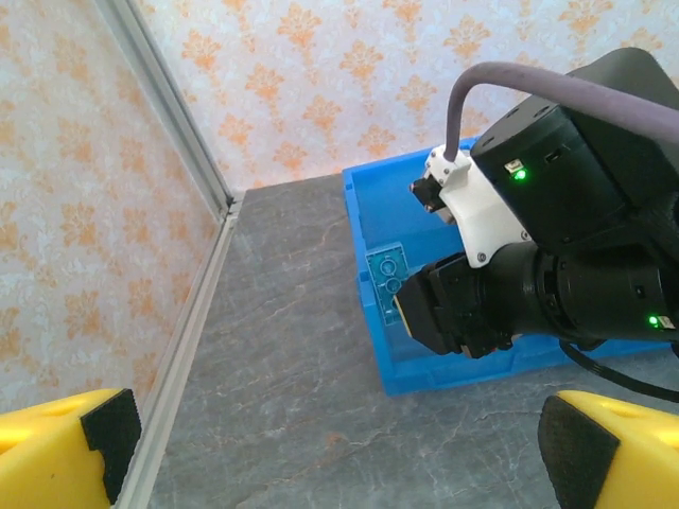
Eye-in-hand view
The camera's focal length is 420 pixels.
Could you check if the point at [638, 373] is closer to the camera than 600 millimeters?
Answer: yep
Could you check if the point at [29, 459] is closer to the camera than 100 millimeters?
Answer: yep
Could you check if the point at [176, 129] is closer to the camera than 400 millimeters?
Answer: nope
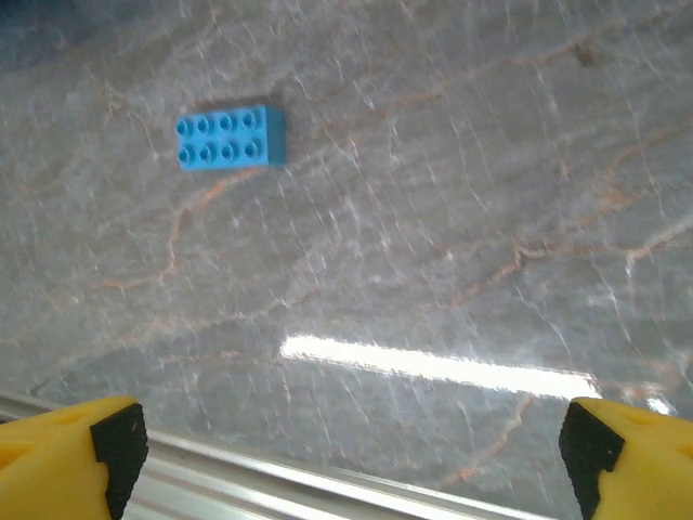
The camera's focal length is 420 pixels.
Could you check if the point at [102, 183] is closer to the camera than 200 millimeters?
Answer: nope
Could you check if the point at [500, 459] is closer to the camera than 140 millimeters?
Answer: nope
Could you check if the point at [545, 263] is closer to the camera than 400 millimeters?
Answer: yep
